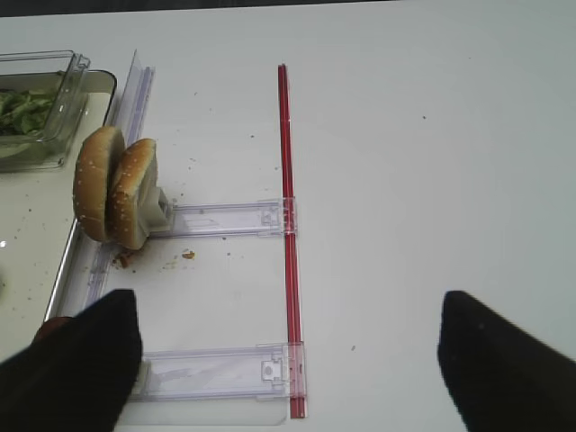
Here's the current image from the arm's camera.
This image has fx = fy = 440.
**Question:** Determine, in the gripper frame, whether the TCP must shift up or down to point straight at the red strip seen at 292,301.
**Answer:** Down

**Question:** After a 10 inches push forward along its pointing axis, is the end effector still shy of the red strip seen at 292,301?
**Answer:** No

